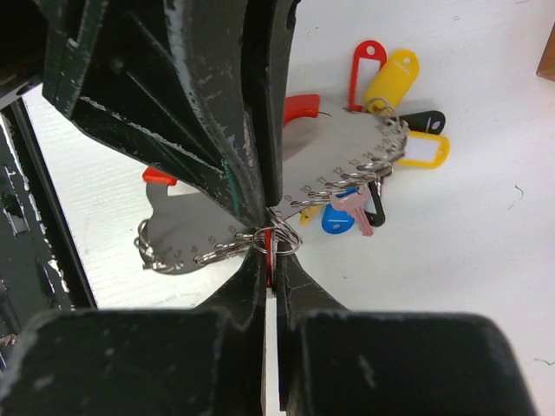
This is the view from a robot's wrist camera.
| depth to point [361, 168] (centimeters) | 16.5 |
| depth of point [127, 15] (centimeters) | 6.5 |
| camera depth of point [250, 34] (centimeters) | 8.8 |
| point [23, 313] camera range (centimeters) | 22.7 |
| point [414, 247] to point [23, 313] dist (centimeters) | 27.1 |
| Euclidean distance point [127, 15] to point [109, 105] (centimeters) | 3.7 |
| camera range gap point [414, 247] over point [109, 105] (centimeters) | 14.0 |
| point [301, 80] distance from lens (centimeters) | 21.5 |
